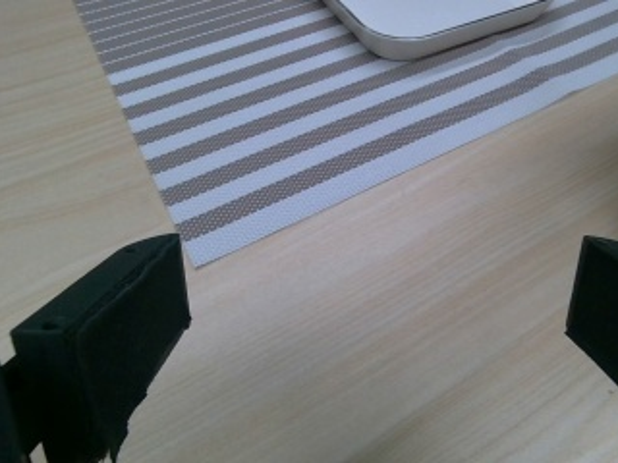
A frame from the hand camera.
Query: Estimate the real-world distance between the spot at pixel (306, 35) and the spot at pixel (194, 87).
Result: about 3.2 inches
Query: Determine whether the spot at pixel (522, 215) or the spot at pixel (325, 81) is closer to the camera.
Result: the spot at pixel (522, 215)
Query: From where this photo was taken, how far away is the spot at pixel (194, 87)?
Result: about 9.8 inches
Query: Please report the distance between the lens and the spot at pixel (605, 211).
Result: about 7.4 inches
Query: farther from camera: the spot at pixel (306, 35) or the spot at pixel (273, 330)?
Result: the spot at pixel (306, 35)
Query: Along the viewing direction, how far away is the spot at pixel (141, 91)?
Result: about 9.8 inches
Query: what's the real distance the spot at pixel (325, 81) to the spot at pixel (273, 330)
Result: about 6.0 inches
